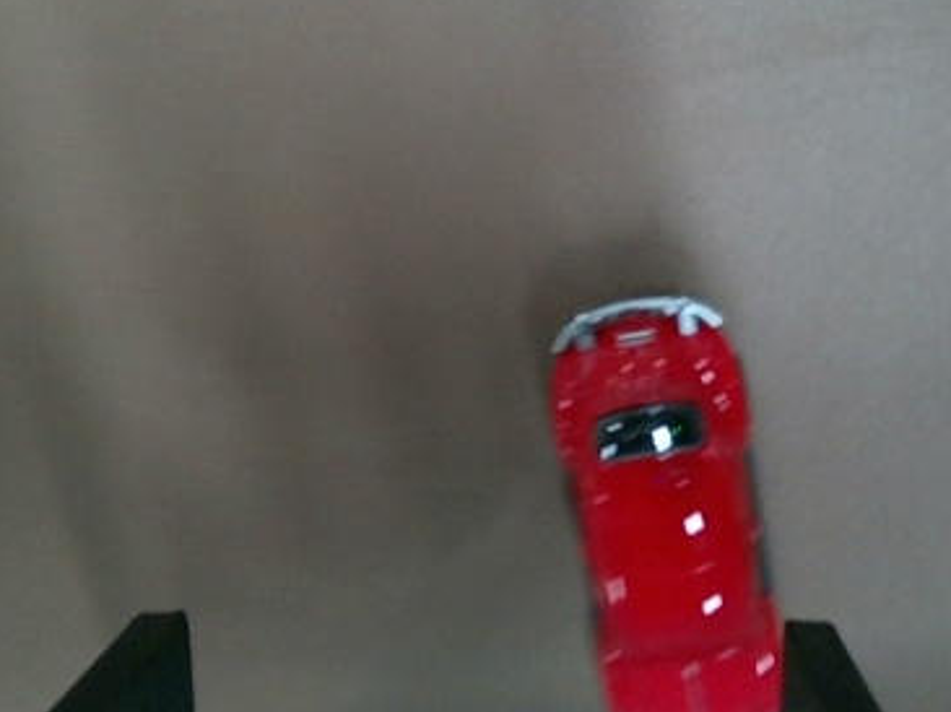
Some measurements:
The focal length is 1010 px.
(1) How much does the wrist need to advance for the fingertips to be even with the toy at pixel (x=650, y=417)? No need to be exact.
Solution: Close to 0.05m.
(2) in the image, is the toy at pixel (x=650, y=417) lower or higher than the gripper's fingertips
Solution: The toy at pixel (x=650, y=417) is higher in the image.
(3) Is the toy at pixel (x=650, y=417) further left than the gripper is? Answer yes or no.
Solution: No
